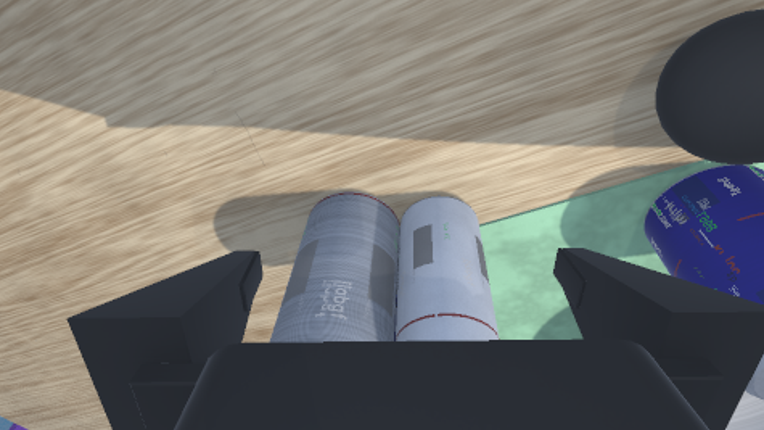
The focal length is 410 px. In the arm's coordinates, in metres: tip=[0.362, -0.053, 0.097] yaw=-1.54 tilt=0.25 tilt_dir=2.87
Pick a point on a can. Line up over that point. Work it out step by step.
Can: pixel (443, 274)
Spot straight below the gripper: (411, 107)
Gap right in the image ≈ 0.019 m
Gap up in the image ≈ -0.059 m
Image right, in the arm's axes = (cos(yaw), sin(yaw)) = (cos(-1.54), sin(-1.54)) = (0.031, -1.000)
Image up, in the arm's axes = (-sin(yaw), cos(yaw)) = (1.000, 0.031)
Move = gap right * image right + gap up * image up = 0.019 * (0.031, -1.000) + (-0.059) * (1.000, 0.031) = (-0.058, -0.021) m
Goal = tip + move = (0.362, -0.053) + (-0.058, -0.021) = (0.304, -0.074) m
Length of the move = sqrt((-0.058)^2 + (-0.021)^2) = 0.062 m
Lined up before moving (within 0.02 m)? 0.062 >= 0.02, so no
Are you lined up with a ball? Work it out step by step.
Ball: pixel (756, 86)
Spot straight below the gripper: (411, 107)
Gap right in the image ≈ 0.131 m
Gap up in the image ≈ 0.041 m
Image right, in the arm's axes = (cos(yaw), sin(yaw)) = (cos(-1.54), sin(-1.54)) = (0.031, -1.000)
Image up, in the arm's axes = (-sin(yaw), cos(yaw)) = (1.000, 0.031)
Move = gap right * image right + gap up * image up = 0.131 * (0.031, -1.000) + 0.041 * (1.000, 0.031) = (0.045, -0.130) m
Goal = tip + move = (0.362, -0.053) + (0.045, -0.130) = (0.407, -0.183) m
Length of the move = sqrt(0.045^2 + (-0.130)^2) = 0.138 m
Lined up (within 0.02 m)? 0.138 >= 0.02, so no
